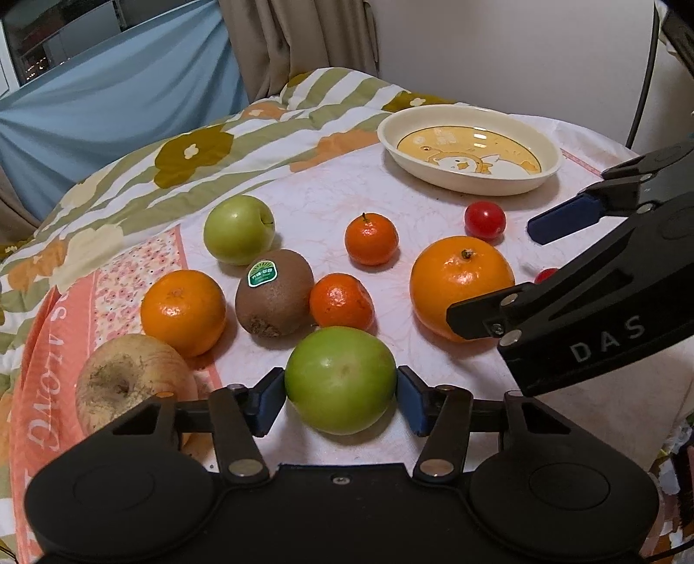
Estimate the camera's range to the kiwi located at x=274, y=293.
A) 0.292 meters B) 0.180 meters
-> B
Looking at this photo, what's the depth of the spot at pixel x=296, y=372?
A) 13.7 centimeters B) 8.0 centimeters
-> A
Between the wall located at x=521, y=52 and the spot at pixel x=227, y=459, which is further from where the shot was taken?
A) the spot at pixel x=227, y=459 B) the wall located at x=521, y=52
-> B
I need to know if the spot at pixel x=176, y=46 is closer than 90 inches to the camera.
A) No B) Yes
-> B
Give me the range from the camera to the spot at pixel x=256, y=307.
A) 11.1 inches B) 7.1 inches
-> B
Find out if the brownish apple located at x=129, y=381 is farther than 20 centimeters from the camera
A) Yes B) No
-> B
